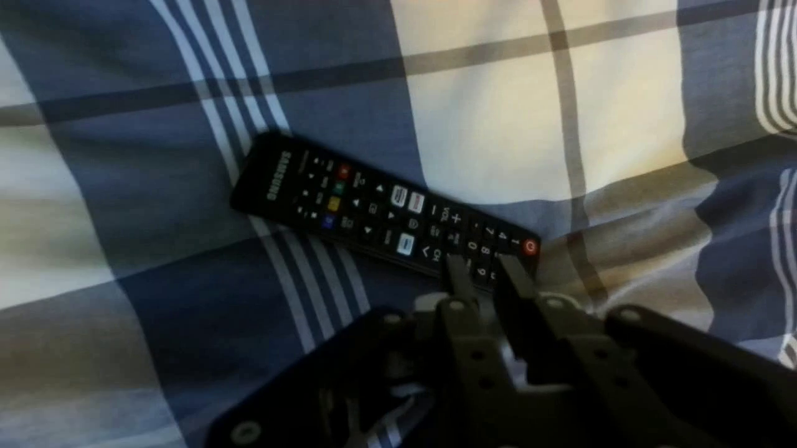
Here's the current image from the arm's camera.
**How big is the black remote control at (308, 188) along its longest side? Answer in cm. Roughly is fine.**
I make the black remote control at (308, 188) about 16 cm.

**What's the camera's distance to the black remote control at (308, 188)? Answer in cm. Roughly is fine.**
Approximately 21 cm.

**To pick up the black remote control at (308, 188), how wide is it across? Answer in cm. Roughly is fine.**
Best guess: 4 cm.

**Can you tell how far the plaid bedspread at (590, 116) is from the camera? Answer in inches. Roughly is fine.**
Roughly 9 in from the viewpoint.

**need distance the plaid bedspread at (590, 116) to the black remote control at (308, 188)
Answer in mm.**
They're about 149 mm apart.

